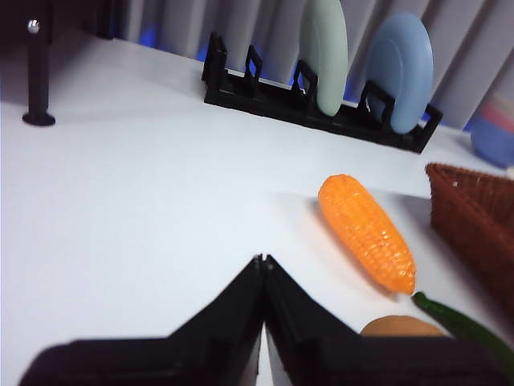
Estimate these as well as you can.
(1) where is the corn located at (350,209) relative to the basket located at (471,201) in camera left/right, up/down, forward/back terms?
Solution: 12.8 centimetres to the left, 0.6 centimetres down, 3.6 centimetres back.
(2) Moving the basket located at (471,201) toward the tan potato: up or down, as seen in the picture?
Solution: Down.
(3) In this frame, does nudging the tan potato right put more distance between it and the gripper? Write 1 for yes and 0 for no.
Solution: 1
